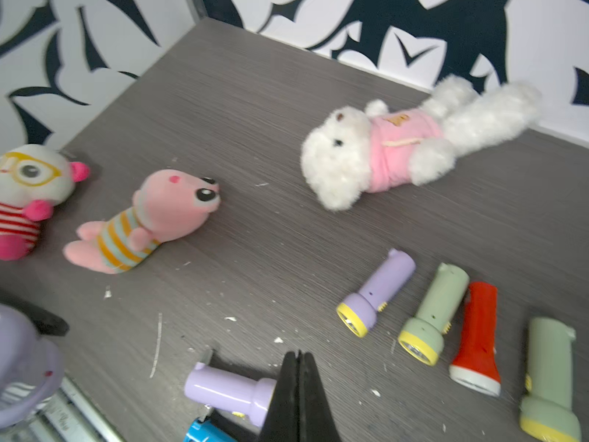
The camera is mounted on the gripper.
How far from the camera would you say pixel column 183, row 240 is? Answer in cm. Return JSON. Answer: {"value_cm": 41.9}
Out of pixel column 509, row 219 and pixel column 79, row 55, which is closer in? Return JSON. Answer: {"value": "pixel column 509, row 219"}
Give me the range from the camera to pixel column 113, row 313. Answer in cm. Return JSON. Answer: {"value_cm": 38.5}
Is it the case that pixel column 328, row 367 is closer to the camera than pixel column 72, row 20? Return JSON. Answer: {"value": true}
Please determine how far apart pixel column 72, row 20 and pixel column 113, row 313 are. Answer in cm. Return JSON. Answer: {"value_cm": 55.6}
Estimate the distance from the camera to pixel column 207, row 75. Answer in cm. Return JSON. Answer: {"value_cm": 58.8}
Give an estimate of the distance between pixel column 207, row 75 and pixel column 183, row 240. Answer in cm. Return JSON. Answer: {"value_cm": 38.5}
For the log: distance between pixel column 328, row 367 and pixel column 79, row 55? Answer in cm. Return JSON. Answer: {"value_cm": 75.8}
